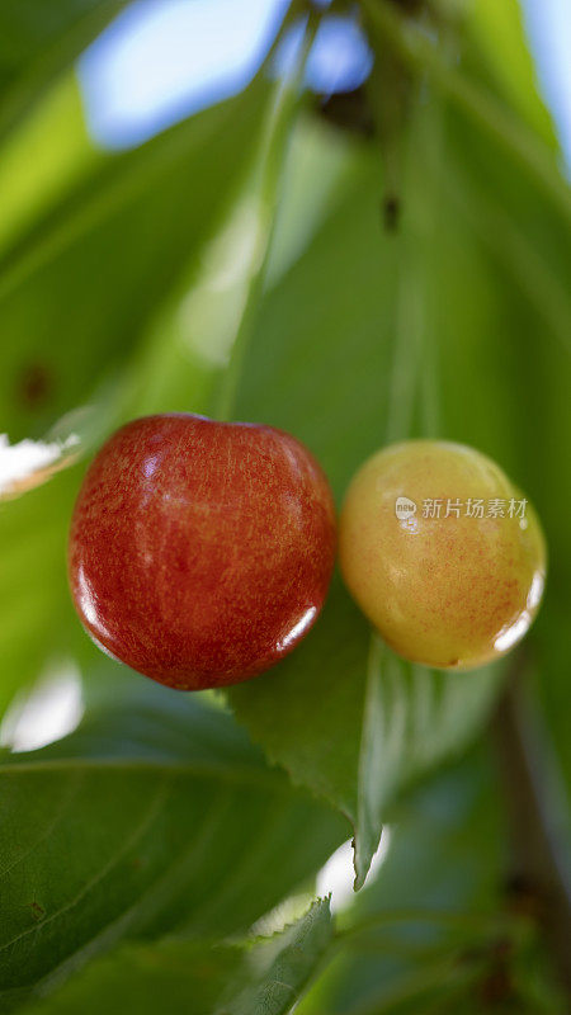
(1) How far away does the red cherry at (201, 547) sit from the point where this was shot? Spell it out.
Solution: Eleven centimetres
(2) Give the 3D distance separating the fruit stem at (264, 208) and the spot at (94, 557). Spell it out.
Solution: Four centimetres
(3) How far away does the spot at (305, 522) sit from the point where this was shot? Spell it out.
Solution: Twelve centimetres
(4) If you stretched a string from the red cherry at (201, 547) straight to the green leaf at (347, 423), how long would it be? Spell it out.
Solution: Four centimetres
(5) Can you measure the spot at (511, 215) to the yellow cherry at (440, 552)? Spell it out.
Solution: Seven centimetres
(6) Figure out whether the green leaf at (347, 423) or the yellow cherry at (440, 552) is nearer the camera.
Solution: The yellow cherry
(7) Could you estimate how far the fruit stem at (264, 208) is from the camera? Spell it out.
Solution: Thirteen centimetres
